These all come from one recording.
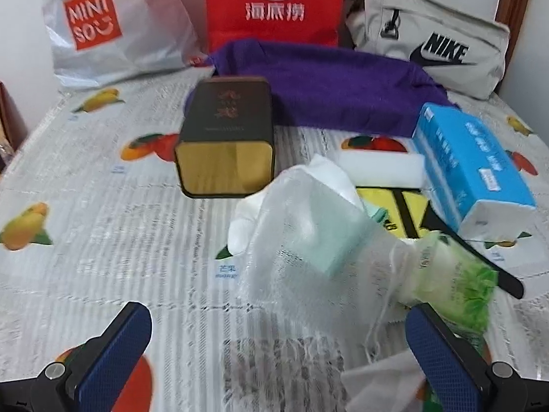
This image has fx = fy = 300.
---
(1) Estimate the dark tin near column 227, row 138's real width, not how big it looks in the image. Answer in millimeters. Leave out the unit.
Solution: 76
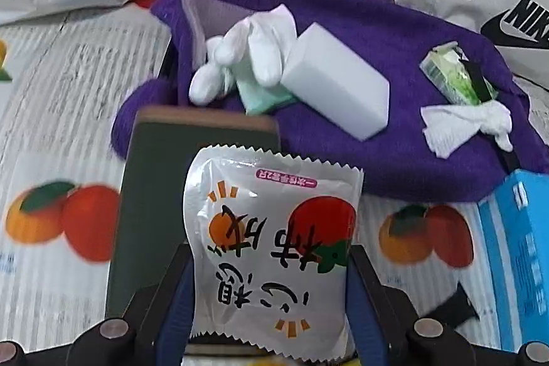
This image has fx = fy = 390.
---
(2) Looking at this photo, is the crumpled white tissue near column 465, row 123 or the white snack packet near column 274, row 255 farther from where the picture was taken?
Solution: crumpled white tissue
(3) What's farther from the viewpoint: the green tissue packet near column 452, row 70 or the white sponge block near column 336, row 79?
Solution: green tissue packet
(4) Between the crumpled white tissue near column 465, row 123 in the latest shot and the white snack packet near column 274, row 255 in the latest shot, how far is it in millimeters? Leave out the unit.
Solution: 266
